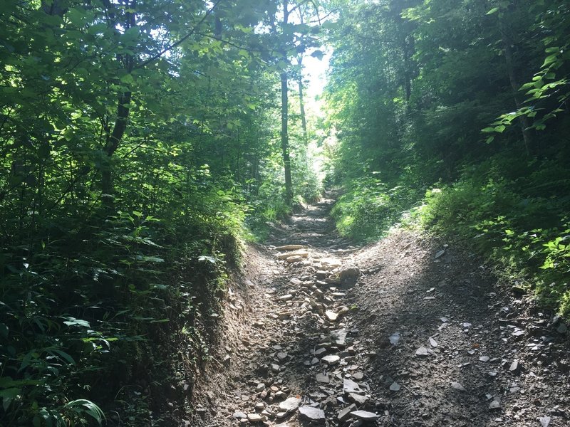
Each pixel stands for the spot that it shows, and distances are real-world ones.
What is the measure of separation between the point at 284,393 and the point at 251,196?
9.90m

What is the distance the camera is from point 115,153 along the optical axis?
206 inches

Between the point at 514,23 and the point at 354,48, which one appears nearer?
the point at 514,23

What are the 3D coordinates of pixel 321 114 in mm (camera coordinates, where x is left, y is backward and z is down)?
(-3794, -35875, -10277)

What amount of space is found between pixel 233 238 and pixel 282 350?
2.83m

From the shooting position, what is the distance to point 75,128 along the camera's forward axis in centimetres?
383

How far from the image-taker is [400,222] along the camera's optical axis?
360 inches

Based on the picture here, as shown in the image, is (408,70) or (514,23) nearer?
(514,23)

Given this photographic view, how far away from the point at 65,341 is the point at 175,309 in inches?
59.0

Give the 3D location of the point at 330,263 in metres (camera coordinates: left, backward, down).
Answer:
(-1.05, -7.94, 1.15)

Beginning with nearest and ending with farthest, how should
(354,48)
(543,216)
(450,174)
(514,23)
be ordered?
(543,216), (514,23), (450,174), (354,48)

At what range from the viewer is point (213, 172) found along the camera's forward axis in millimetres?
10430

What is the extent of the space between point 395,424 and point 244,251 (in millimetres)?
4980

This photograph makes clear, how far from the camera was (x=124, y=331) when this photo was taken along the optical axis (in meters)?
3.45

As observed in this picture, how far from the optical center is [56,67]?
3039 millimetres

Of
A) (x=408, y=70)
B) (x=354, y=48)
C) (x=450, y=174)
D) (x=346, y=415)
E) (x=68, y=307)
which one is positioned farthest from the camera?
(x=354, y=48)

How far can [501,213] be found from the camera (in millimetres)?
5973

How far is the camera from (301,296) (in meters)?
6.55

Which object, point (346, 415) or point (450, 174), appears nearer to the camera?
point (346, 415)

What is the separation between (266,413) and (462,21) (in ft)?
34.1

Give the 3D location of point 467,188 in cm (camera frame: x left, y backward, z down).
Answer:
(-395, -752, -55)

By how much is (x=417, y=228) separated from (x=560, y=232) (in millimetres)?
3253

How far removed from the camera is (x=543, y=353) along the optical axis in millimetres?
3582
